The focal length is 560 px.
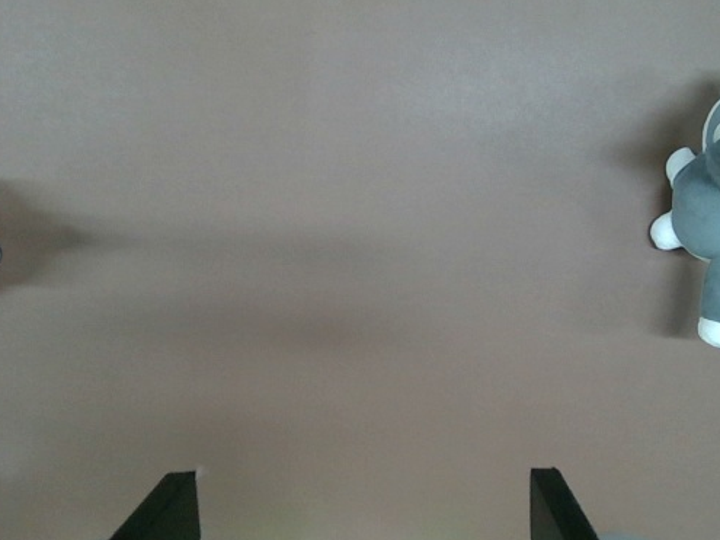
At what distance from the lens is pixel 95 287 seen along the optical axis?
0.683 m

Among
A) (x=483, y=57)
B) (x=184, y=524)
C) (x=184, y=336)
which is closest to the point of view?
(x=184, y=524)

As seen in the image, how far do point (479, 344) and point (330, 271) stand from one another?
19.4 cm

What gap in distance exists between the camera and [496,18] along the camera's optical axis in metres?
0.582

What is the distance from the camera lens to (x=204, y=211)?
0.652 meters

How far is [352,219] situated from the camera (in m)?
0.640

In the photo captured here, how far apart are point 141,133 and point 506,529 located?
0.650m

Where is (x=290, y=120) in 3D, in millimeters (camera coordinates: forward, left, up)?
(623, 75, 164)

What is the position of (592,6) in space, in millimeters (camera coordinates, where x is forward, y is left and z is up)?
(570, -244, 276)

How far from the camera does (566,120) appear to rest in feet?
1.958

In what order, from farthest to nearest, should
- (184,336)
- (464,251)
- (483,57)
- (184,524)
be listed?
(184,336) > (464,251) > (483,57) > (184,524)

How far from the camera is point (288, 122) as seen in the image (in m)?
0.624

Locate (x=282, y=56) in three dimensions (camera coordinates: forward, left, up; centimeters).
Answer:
(60.9, 8.2, 22.9)

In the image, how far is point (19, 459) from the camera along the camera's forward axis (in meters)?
0.741

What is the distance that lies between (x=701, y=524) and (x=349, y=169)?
2.060 ft

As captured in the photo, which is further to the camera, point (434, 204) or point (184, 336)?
point (184, 336)

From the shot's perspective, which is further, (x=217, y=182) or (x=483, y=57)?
(x=217, y=182)

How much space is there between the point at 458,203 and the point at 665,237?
232 mm

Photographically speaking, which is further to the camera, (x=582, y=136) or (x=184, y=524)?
(x=582, y=136)

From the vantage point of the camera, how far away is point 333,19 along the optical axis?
597mm

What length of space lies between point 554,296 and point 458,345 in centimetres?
12.6

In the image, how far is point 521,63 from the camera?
589 millimetres

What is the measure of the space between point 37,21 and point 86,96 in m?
0.089
